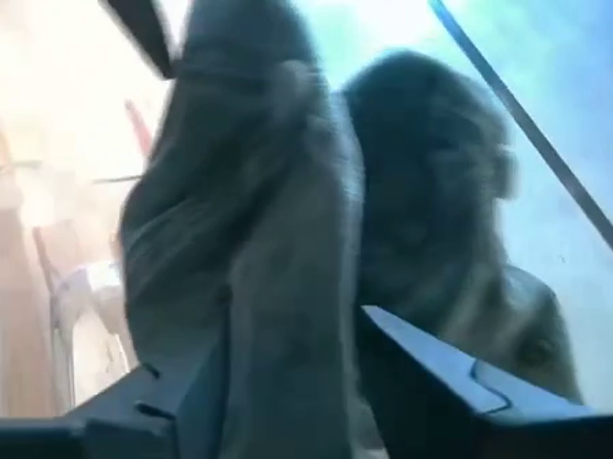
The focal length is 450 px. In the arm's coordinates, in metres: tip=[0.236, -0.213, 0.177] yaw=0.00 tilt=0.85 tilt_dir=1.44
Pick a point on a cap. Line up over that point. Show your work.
Cap: at (284, 315)
Going straight down, the gripper lands at: (300, 323)
Gap right in the picture ≈ -0.005 m
Gap up in the picture ≈ -0.001 m
Picture right, in the arm's axes = (cos(yaw), sin(yaw)) = (cos(0.00), sin(0.00)) = (1.000, 0.000)
Picture up, in the arm's axes = (-sin(yaw), cos(yaw)) = (0.000, 1.000)
Move = gap right × picture right + gap up × picture up = -0.005 × (1.000, 0.000) + (-0.001) × (0.000, 1.000) = (-0.005, -0.001) m
New position = tip + move = (0.236, -0.213) + (-0.005, -0.001) = (0.231, -0.214) m
Length of the move = √((-0.005)² + (-0.001)²) = 0.005 m
Lined up already (within 0.02 m)? 0.005 < 0.02, so yes
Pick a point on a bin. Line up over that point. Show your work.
Bin: at (4, 287)
Going straight down, the gripper lands at: (300, 323)
Gap right in the picture ≈ -0.148 m
Gap up in the picture ≈ 0.074 m
Picture right, in the arm's axes = (cos(yaw), sin(yaw)) = (cos(0.00), sin(0.00)) = (1.000, 0.000)
Picture up, in the arm's axes = (-sin(yaw), cos(yaw)) = (0.000, 1.000)
Move = gap right × picture right + gap up × picture up = -0.148 × (1.000, 0.000) + 0.074 × (0.000, 1.000) = (-0.148, 0.074) m
New position = tip + move = (0.236, -0.213) + (-0.148, 0.074) = (0.088, -0.139) m
Length of the move = √((-0.148)² + 0.074²) = 0.165 m
Lined up already (within 0.02 m)? 0.165 ≥ 0.02, so no
